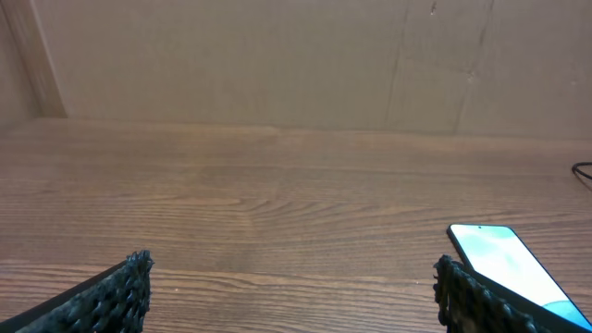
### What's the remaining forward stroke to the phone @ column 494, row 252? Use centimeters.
Close to 17.8 centimeters.

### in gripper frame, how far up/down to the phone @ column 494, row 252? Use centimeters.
It's 15.3 centimeters down.

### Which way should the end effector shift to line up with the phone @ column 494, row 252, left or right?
Easy: right.

